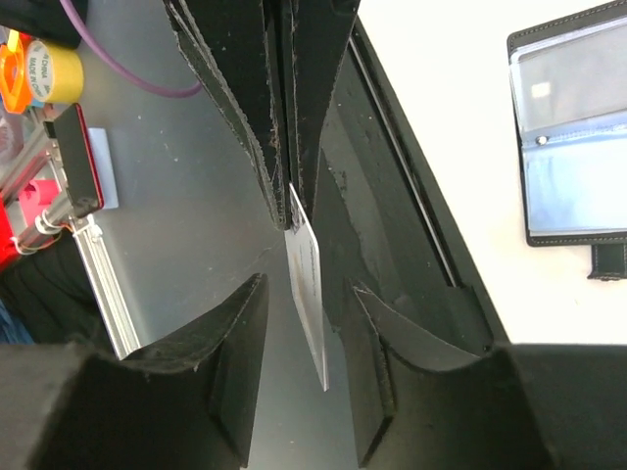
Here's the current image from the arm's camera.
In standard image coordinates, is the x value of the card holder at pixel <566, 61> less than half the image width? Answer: no
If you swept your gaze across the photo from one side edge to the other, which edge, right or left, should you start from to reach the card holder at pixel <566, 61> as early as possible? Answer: right
